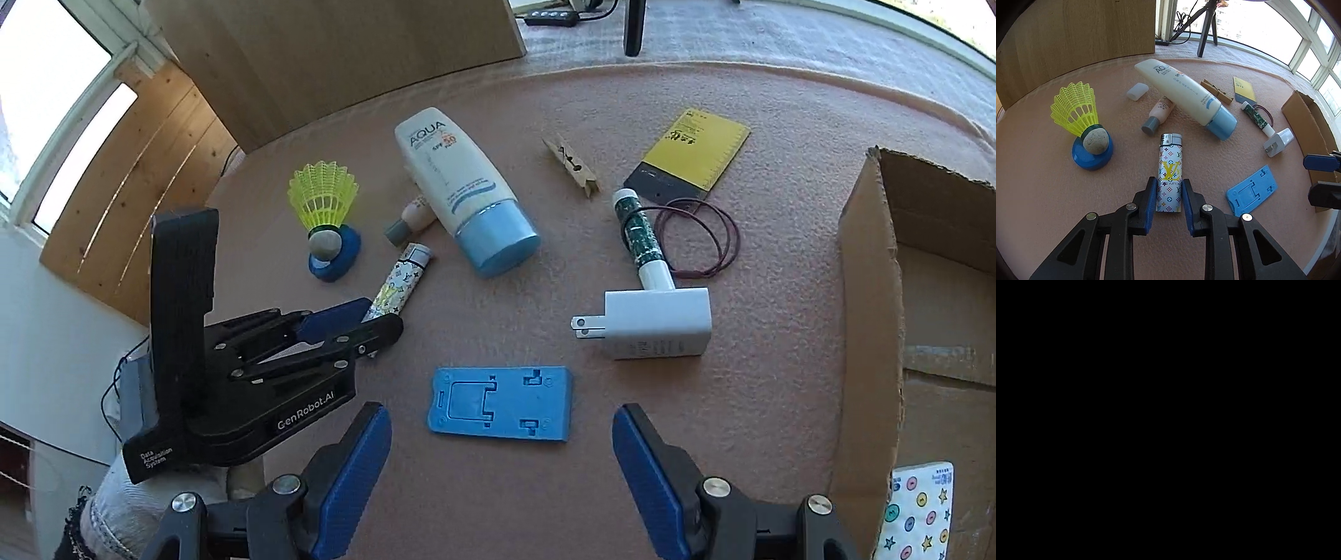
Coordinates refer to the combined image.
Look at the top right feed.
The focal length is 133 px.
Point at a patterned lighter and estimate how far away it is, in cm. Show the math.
Pixel: (1169, 170)
Edges: (1158, 172), (1182, 173)
Apparent span = sqrt((1182 - 1158)^2 + (173 - 172)^2) = 24 px
Actual span ≈ 2.3 cm
Distance from the camera = focal length * actual span / apparent span = 133 * 2.3 / 24 = 12.7 cm
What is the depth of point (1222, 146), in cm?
15.5
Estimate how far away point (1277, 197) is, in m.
0.127
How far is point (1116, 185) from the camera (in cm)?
12.3
